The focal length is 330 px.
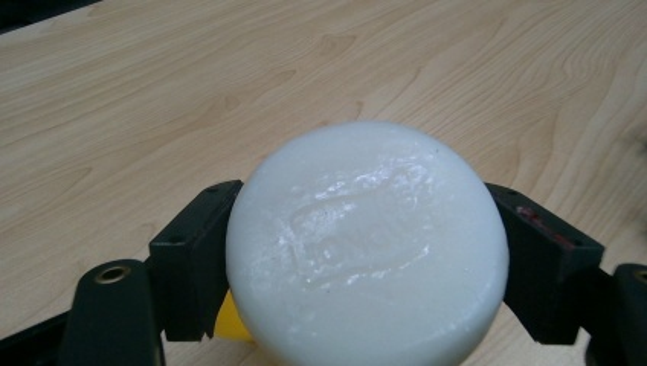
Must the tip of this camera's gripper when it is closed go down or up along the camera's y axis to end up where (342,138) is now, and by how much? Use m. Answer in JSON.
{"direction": "up", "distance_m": 0.017}

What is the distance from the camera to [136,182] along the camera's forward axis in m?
0.216

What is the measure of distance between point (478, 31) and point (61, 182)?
0.352 m

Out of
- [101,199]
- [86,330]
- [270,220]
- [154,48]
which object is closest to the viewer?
[86,330]

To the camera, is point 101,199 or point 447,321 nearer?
point 447,321

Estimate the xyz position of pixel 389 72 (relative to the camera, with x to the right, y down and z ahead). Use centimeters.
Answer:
(5.6, -9.0, 27.0)

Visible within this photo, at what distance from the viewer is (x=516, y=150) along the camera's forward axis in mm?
235

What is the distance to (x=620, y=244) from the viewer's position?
0.203m

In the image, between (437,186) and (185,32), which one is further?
(185,32)

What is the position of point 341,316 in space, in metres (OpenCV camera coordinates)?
(0.004, 0.025, 0.062)

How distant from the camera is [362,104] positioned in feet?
0.827

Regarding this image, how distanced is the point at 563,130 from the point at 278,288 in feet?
0.880

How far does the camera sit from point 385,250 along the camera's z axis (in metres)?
0.067

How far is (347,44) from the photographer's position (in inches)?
11.22

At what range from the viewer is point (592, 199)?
0.217m

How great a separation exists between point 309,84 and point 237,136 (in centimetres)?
7.2

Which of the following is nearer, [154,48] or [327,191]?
[327,191]

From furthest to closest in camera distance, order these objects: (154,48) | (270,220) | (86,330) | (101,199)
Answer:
(154,48) > (101,199) > (270,220) > (86,330)

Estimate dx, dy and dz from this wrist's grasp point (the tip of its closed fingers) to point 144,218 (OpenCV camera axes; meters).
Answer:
(-0.121, 0.016, 0.091)

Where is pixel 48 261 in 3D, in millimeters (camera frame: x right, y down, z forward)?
(-159, 46, 190)

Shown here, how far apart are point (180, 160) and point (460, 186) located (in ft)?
0.648

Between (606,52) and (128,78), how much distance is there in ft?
1.332

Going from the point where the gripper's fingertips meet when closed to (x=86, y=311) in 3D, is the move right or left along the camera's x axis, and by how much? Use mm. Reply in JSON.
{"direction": "left", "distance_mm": 50}

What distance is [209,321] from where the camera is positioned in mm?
74

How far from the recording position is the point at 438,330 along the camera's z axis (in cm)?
6.1

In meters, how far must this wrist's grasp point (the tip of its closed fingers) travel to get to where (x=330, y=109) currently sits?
0.151
